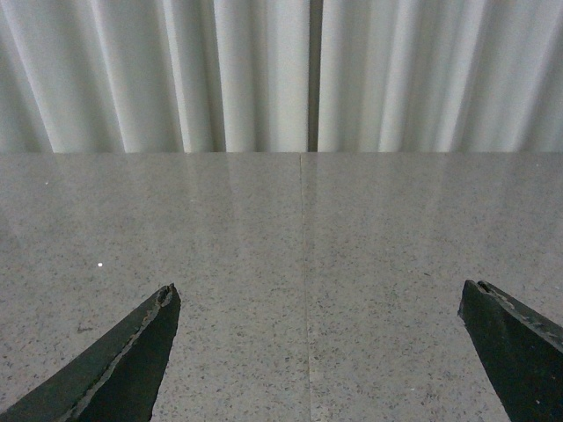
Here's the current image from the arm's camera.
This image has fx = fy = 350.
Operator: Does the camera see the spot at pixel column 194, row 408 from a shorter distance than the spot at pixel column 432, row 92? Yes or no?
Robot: yes
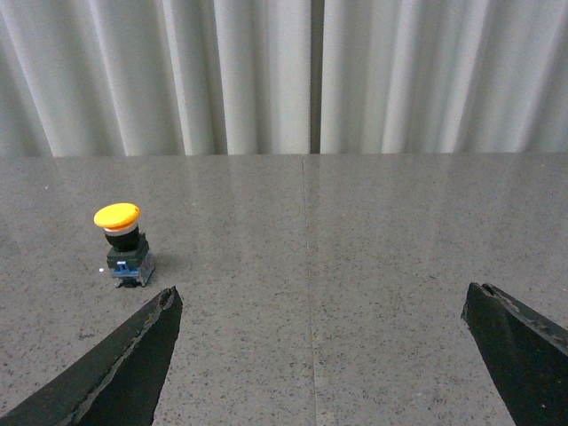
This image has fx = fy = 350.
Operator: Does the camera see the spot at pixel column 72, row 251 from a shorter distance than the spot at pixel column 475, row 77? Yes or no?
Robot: yes
